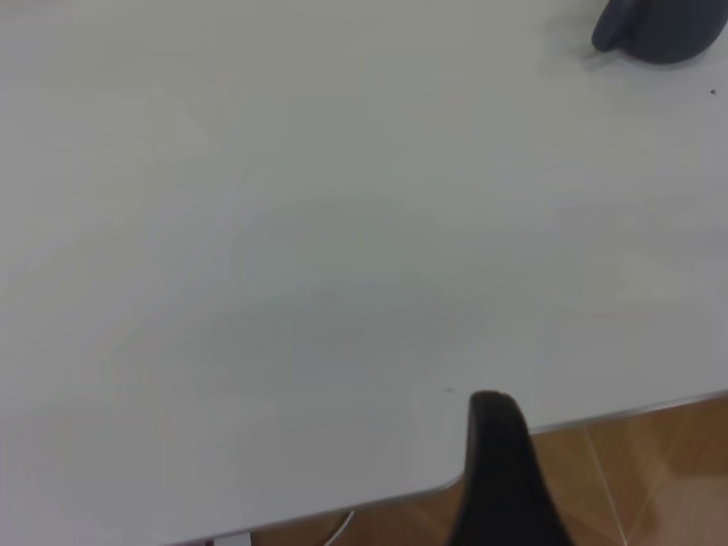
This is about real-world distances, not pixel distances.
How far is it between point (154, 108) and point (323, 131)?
0.148 m

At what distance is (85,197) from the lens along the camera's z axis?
56.3cm

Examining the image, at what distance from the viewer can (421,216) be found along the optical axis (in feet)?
1.805

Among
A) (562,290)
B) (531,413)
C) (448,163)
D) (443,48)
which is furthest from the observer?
(443,48)

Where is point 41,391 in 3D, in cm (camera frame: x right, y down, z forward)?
(-23.2, 7.8, 49.5)

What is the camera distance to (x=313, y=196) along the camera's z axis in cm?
56.0

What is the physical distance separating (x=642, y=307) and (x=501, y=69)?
0.792ft

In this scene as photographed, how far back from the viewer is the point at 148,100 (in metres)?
0.603

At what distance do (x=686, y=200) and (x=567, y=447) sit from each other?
3.270ft

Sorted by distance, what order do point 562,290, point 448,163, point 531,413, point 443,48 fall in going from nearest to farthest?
point 531,413 → point 562,290 → point 448,163 → point 443,48

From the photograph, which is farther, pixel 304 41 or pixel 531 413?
pixel 304 41

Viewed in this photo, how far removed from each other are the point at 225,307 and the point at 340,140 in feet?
0.566

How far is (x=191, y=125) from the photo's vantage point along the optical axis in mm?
591

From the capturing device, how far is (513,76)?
23.93 inches

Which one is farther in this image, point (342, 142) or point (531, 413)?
point (342, 142)

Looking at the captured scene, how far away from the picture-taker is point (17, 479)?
0.469 m

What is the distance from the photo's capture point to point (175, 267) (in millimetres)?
535

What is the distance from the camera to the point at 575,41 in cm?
62.3

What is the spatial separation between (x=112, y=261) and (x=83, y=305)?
40mm

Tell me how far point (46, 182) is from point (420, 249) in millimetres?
308

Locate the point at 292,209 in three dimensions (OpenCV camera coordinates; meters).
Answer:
(-0.063, -0.057, 0.555)

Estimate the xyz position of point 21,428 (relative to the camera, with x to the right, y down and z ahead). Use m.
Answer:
(-0.241, 0.101, 0.484)
